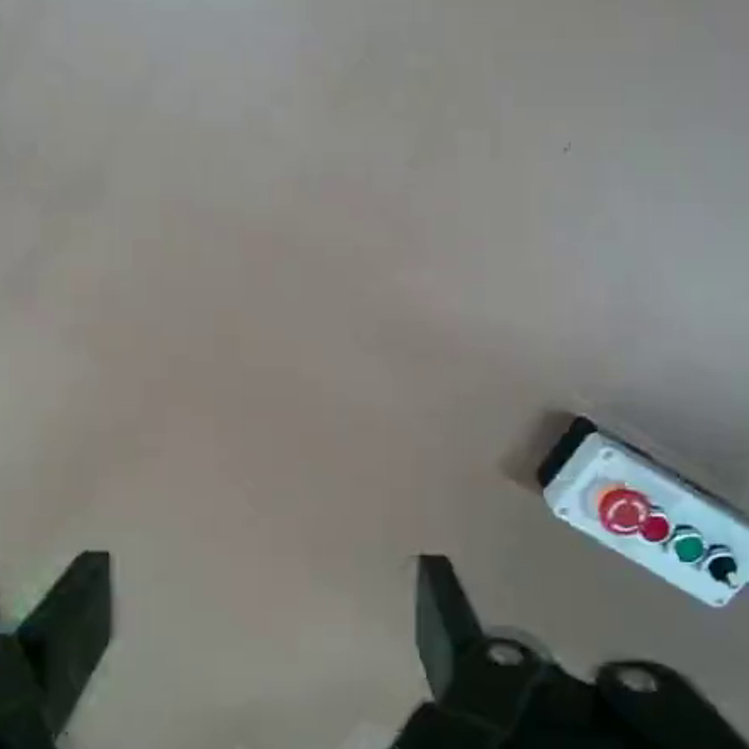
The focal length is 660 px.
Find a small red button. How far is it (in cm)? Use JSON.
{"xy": [625, 508], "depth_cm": 50.4}
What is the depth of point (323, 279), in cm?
55.9
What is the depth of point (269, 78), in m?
0.517
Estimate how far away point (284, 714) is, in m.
0.693
